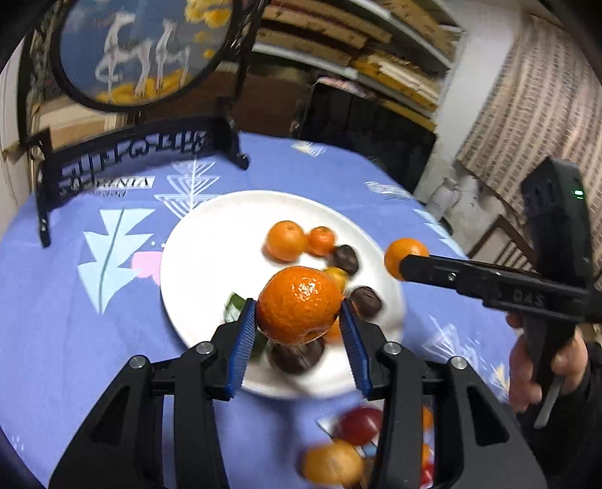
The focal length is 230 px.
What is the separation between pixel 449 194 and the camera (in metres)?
1.213

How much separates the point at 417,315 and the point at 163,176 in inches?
17.67

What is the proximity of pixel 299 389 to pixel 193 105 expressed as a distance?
3.801 feet

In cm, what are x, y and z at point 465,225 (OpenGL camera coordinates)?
(112.9, 15.3, -125.4)

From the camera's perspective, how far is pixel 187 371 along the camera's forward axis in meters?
0.061

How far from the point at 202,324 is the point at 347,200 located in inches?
13.97

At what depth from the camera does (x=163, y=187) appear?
312mm

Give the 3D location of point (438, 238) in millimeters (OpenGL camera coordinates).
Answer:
(311, 21, -442)

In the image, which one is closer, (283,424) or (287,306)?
(287,306)

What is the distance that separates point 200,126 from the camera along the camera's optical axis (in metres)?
0.363

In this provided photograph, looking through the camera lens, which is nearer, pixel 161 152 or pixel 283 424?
pixel 283 424

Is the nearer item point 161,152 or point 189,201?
point 189,201

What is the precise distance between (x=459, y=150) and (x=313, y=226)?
1528mm

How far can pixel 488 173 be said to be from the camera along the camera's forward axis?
3.309ft

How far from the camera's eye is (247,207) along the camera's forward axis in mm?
293

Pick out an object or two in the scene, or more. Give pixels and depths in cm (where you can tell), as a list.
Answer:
- white plate (196,263): 21.8 cm
- blue-clothed tabletop (75,339)

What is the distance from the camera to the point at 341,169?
0.552m

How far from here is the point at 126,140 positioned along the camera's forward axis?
258 millimetres
